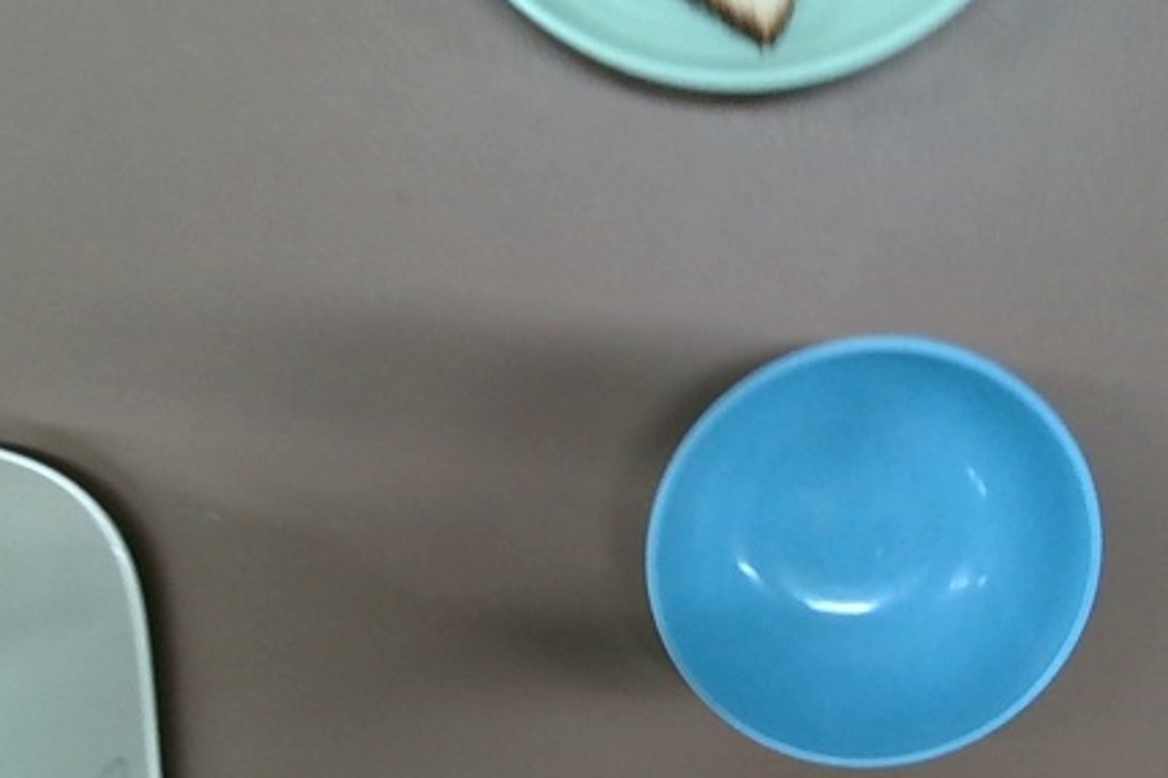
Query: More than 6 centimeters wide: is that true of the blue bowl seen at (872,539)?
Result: Yes.
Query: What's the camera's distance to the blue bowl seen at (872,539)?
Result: Approximately 0.358 meters.
